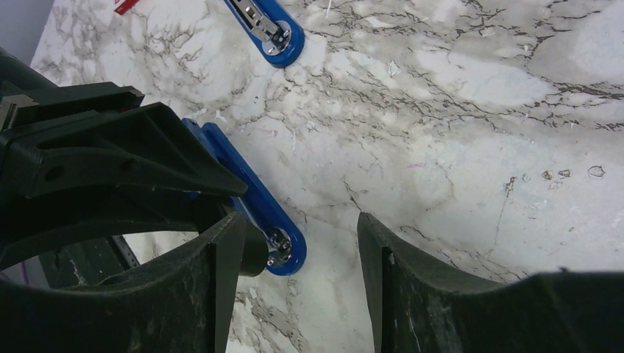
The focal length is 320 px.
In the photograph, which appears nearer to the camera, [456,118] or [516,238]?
[516,238]

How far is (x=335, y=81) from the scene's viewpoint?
0.228 meters

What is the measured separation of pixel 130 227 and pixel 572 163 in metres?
0.236

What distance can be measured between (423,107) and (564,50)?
0.073 m

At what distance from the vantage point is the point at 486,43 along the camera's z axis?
18.0 cm

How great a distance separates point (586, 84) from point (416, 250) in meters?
0.135

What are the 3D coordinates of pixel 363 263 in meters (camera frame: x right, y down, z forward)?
(0.020, 0.034, 0.129)

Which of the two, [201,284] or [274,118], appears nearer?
[201,284]

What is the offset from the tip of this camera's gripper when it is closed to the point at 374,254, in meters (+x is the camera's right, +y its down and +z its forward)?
(0.026, 0.007, -0.042)

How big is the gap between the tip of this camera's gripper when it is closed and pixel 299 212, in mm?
83

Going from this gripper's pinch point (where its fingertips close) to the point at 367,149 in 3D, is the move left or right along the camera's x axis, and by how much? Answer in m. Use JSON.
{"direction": "right", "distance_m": 0.040}

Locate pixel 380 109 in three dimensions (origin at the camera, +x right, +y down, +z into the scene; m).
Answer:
(0.043, -0.045, 0.208)

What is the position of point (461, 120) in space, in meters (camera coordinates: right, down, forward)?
(0.084, -0.033, 0.182)

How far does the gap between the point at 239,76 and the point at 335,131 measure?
0.370 feet

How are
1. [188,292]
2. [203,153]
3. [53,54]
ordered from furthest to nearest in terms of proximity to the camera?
[53,54], [203,153], [188,292]

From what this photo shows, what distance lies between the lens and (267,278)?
240mm

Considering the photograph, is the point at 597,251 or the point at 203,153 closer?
the point at 597,251

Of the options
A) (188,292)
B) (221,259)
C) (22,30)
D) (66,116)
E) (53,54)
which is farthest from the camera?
(22,30)

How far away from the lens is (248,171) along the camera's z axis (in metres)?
0.249

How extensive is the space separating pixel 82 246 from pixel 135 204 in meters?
0.274

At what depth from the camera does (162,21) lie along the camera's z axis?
0.351m

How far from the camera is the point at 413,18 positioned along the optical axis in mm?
203

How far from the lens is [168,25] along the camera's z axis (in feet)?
1.132

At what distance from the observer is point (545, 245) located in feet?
0.511

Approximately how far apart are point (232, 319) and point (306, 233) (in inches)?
3.84

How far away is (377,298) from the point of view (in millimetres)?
103

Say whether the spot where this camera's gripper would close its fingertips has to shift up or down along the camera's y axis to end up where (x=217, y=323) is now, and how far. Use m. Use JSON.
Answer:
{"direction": "down", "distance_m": 0.028}
